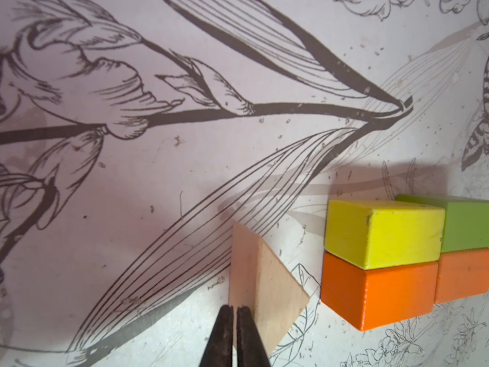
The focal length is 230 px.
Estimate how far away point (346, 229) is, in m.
0.125
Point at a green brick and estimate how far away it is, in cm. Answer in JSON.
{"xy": [470, 215], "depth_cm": 14.3}
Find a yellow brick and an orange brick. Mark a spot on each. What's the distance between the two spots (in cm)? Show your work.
Yellow brick: at (378, 234), depth ≈ 11.4 cm
Orange brick: at (375, 298), depth ≈ 11.8 cm
Gap in the image plane ≈ 3.2 cm
Depth gap = 11.8 - 11.4 = 0.4 cm
Total distance = √(gap in the image plane² + depth gap²) = √(3.2² + 0.4²) = 3.2 cm
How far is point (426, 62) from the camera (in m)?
0.160
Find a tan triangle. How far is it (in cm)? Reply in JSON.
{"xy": [264, 288], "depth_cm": 9.3}
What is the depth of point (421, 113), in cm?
16.3
